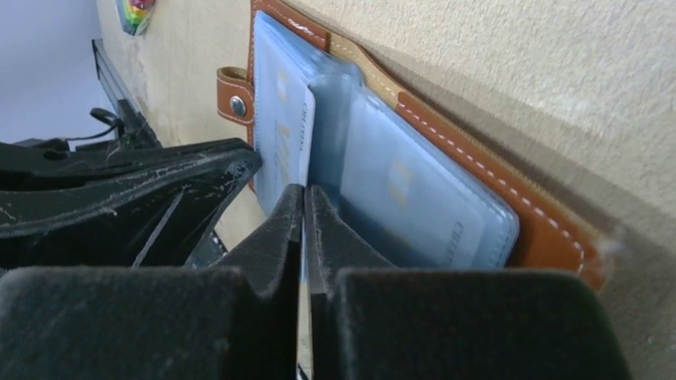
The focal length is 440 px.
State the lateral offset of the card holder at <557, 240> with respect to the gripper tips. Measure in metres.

0.051 to the right

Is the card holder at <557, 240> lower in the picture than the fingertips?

yes

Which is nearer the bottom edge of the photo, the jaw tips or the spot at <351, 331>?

the spot at <351, 331>

